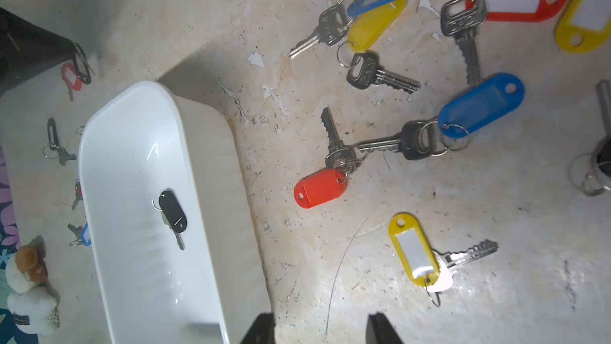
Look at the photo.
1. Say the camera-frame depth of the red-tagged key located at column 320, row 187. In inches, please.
Somewhere near 8.4 in.
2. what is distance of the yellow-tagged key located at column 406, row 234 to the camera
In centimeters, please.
Around 18.6 cm.
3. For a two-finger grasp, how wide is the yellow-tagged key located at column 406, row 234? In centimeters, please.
It measures about 2.1 cm.
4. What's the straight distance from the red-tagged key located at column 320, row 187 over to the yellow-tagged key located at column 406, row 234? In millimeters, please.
About 70 mm, straight-line.
